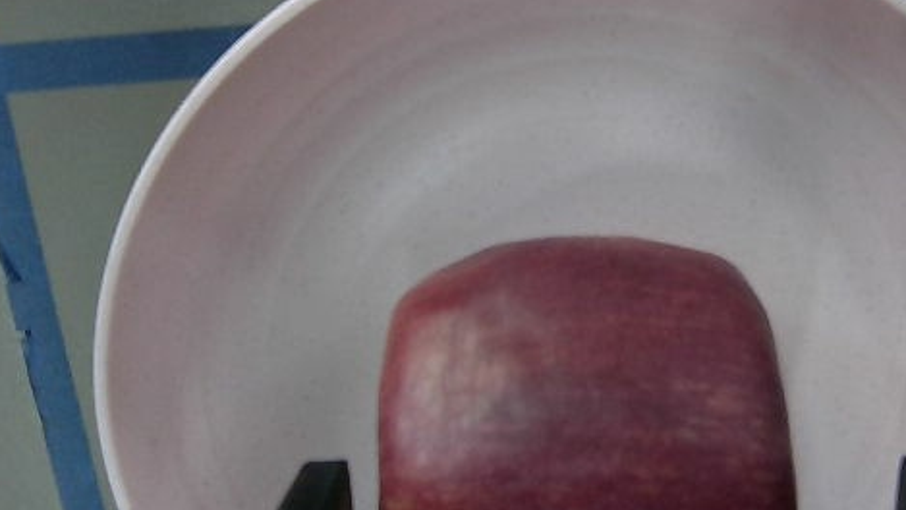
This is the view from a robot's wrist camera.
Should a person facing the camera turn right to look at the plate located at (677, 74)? No.
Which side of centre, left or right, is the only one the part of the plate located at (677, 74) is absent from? Left.
